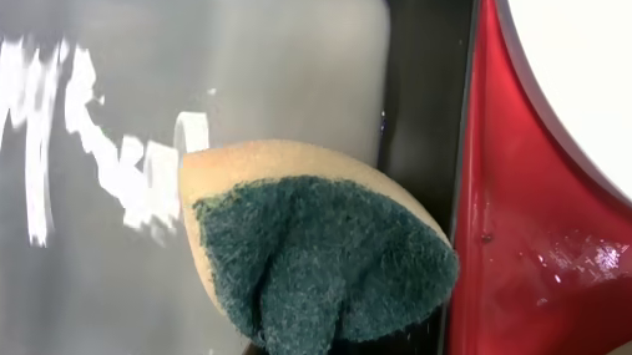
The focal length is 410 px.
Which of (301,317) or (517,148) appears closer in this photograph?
(301,317)

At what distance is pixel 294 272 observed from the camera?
76mm

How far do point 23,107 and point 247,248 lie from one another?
0.088m

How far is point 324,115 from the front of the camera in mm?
120

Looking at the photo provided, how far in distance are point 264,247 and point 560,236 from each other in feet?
0.323

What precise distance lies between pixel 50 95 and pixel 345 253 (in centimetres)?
9.8

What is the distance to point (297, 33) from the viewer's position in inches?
4.81

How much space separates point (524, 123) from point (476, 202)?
28 millimetres

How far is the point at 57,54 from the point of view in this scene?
11.5 centimetres

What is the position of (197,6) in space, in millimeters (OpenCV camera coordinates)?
(-35, -50, 120)

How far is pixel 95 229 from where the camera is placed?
115 millimetres

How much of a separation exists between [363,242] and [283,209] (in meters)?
0.017

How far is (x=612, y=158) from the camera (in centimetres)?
12.2

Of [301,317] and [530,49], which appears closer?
[301,317]

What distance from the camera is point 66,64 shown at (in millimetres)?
115

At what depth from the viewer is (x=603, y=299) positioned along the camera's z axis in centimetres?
12.6

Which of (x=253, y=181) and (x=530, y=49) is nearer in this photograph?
(x=253, y=181)

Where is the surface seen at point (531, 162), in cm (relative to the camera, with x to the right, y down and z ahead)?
(6.5, -0.4, 12.5)

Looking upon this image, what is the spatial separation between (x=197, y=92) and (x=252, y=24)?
2.6 cm

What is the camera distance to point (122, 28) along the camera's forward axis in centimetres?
11.7

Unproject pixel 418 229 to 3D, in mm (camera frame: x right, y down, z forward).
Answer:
(20, 11, 81)
